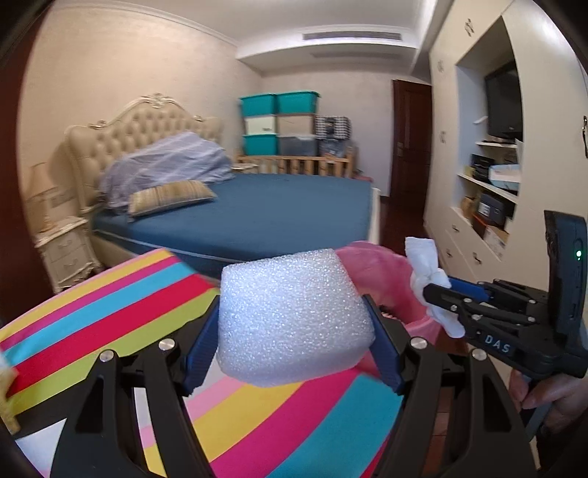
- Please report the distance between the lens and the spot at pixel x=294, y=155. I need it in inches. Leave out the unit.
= 117.9
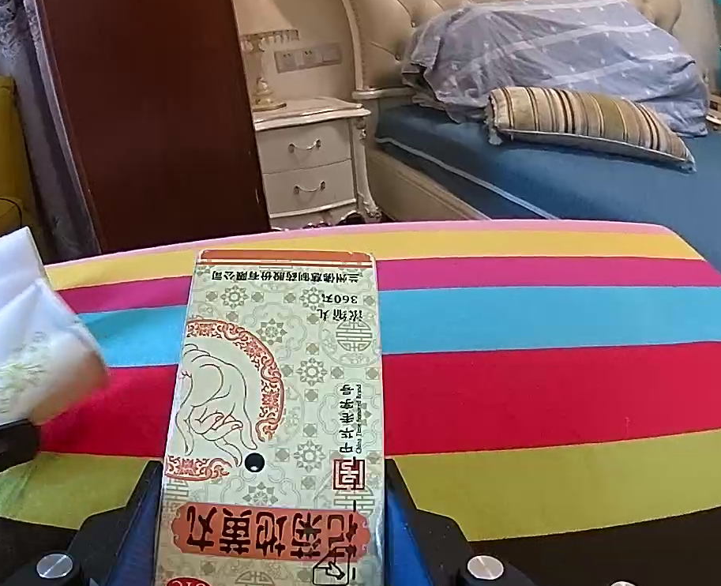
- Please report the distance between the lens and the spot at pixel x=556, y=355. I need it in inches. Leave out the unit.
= 9.2
